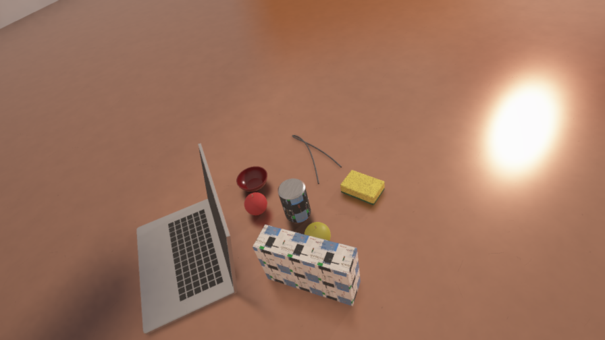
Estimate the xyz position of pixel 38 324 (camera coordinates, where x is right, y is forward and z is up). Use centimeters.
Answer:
(-66.7, 88.3, -39.2)

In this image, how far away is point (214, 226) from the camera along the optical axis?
3.274 feet

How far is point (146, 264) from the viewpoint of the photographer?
945 mm

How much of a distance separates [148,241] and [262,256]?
0.417 m

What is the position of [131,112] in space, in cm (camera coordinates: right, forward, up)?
(-75.9, 154.9, 25.3)

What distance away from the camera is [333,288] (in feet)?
2.474

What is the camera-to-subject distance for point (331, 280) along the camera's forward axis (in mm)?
729

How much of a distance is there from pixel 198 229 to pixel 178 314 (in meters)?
0.241

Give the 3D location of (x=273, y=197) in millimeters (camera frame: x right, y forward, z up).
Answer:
(-87, 1054, -83)

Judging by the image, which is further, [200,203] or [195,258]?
[200,203]

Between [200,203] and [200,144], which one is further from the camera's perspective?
[200,203]

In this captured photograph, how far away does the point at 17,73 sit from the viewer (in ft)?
6.918

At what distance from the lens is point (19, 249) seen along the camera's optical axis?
107.9 cm

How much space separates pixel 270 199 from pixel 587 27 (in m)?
1.464

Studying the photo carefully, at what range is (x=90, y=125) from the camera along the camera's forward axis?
1530 millimetres

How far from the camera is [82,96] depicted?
1.742 meters

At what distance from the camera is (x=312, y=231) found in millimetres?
869

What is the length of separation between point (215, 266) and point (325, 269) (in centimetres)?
33.7

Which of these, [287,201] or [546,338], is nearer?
[546,338]

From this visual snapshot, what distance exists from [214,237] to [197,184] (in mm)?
251

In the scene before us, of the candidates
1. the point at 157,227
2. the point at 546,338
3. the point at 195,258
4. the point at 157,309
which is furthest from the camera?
the point at 157,227

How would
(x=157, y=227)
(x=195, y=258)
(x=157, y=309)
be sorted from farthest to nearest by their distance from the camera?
1. (x=157, y=227)
2. (x=195, y=258)
3. (x=157, y=309)

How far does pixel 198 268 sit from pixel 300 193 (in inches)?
12.93
